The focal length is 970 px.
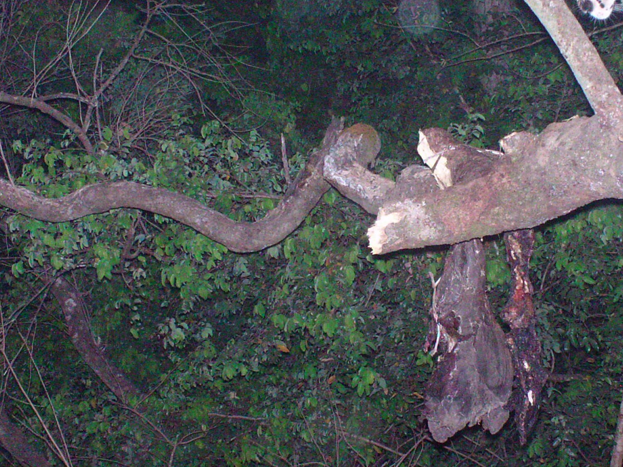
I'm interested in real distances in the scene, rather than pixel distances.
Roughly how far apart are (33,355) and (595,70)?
5663 mm

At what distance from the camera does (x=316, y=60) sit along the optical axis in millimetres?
9860

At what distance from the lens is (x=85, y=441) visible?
783 centimetres

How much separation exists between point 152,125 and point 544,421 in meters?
3.62

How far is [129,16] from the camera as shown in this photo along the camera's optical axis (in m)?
8.78

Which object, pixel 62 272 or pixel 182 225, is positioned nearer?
pixel 182 225

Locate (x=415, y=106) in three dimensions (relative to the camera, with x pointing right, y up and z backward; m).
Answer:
(0.94, 1.15, -8.74)

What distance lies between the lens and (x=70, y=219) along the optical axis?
17.9 feet

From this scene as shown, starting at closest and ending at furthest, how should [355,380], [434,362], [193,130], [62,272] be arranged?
[434,362]
[355,380]
[62,272]
[193,130]

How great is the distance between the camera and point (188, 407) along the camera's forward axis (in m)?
6.99

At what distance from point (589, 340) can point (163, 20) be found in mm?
5309

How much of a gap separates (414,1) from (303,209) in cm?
443

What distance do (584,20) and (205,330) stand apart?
3866 millimetres

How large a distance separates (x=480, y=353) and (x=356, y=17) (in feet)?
18.6

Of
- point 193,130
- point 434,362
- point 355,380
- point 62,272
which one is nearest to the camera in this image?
point 434,362

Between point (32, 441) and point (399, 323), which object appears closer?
point (399, 323)

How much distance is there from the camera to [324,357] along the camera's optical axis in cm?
645

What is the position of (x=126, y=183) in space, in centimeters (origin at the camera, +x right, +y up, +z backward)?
(-97, 27, -532)

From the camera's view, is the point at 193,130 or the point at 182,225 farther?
the point at 193,130

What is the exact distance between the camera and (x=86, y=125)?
21.9ft

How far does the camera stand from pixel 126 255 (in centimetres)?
656

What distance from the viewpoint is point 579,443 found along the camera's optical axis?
23.0 ft

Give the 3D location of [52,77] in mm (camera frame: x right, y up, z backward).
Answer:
(-1940, 1175, -7651)
